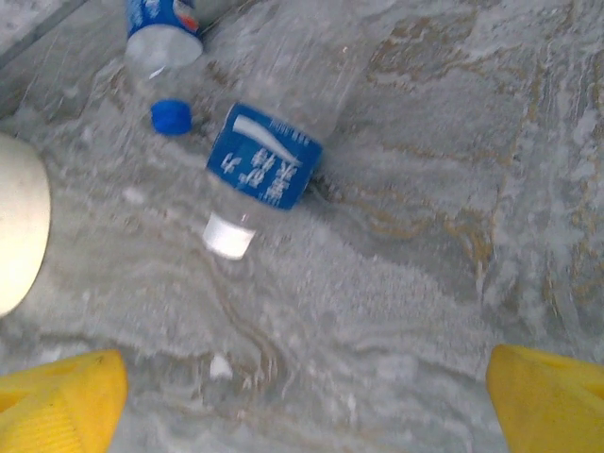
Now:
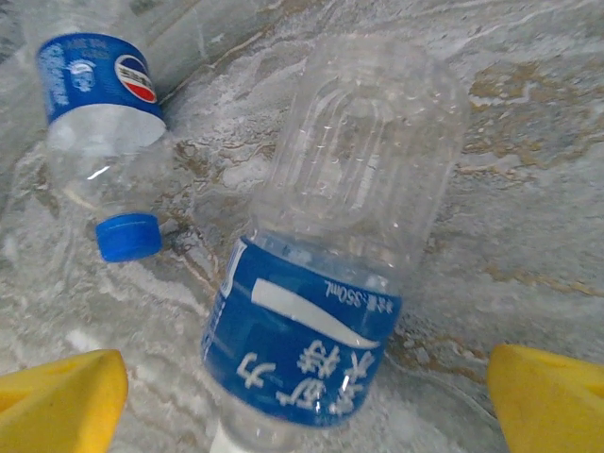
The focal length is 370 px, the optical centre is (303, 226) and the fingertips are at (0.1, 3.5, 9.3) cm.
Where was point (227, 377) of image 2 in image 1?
[216, 170]
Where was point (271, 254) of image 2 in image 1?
[246, 104]
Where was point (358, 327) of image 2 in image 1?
[287, 146]
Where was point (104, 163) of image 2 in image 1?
[161, 67]
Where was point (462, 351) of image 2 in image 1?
[360, 191]
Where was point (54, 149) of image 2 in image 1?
[131, 54]
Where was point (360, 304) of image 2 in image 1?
[288, 133]
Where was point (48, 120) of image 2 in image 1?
[128, 35]
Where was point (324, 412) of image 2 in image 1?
[264, 191]
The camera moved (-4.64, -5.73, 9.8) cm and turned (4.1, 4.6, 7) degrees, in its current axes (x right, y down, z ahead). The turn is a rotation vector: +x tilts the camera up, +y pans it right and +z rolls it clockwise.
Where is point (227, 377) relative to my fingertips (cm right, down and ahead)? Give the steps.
In image 1: (216, 170)
Lens distortion: small
With the camera's turn undone = (216, 170) rotated by (-4.1, -4.6, -7) degrees = (180, 209)
Parallax in y = 209 − 377 = -168 px
Pixels from centre = 209 − 226 = -17 px
Depth = (focal length × move down − pixels from centre × move ahead) / parallax = (370 × (-5.73) − (-17) × 9.8) / (-168) = (-2120.1 − (-166.6)) / (-168) = -1953.5 / (-168) = 11.6 cm
Right of the camera = (x − centre x) × depth / focal length = (227 − 303) × 11.6 / 370 = -2.4 cm
Down from the camera = (y − centre y) × depth / focal length = (377 − 226) × 11.6 / 370 = 4.7 cm
Offset = (right, down, depth) − fingertips = (-2.4, 4.7, 11.6) − (0.1, 3.5, 9.3) = (-2.5, 1.2, 2.3) cm
Between the fingers? no
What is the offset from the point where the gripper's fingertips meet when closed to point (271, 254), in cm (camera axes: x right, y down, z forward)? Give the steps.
In image 1: (246, 104)
Lens distortion: small
With the camera's turn undone = (246, 104) rotated by (-4.1, -4.6, -7) degrees = (204, 140)
Parallax in y = 140 − 254 = -114 px
Pixels from centre = 140 − 226 = -86 px
Depth = (focal length × move down − pixels from centre × move ahead) / parallax = (370 × (-5.73) − (-86) × 9.8) / (-114) = (-2120.1 − (-842.8)) / (-114) = -1277.3 / (-114) = 11.2 cm
Right of the camera = (x − centre x) × depth / focal length = (271 − 303) × 11.2 / 370 = -1.0 cm
Down from the camera = (y − centre y) × depth / focal length = (254 − 226) × 11.2 / 370 = 0.8 cm
Offset = (right, down, depth) − fingertips = (-1.0, 0.8, 11.2) − (0.1, 3.5, 9.3) = (-1.1, -2.7, 1.9) cm
Between the fingers? no
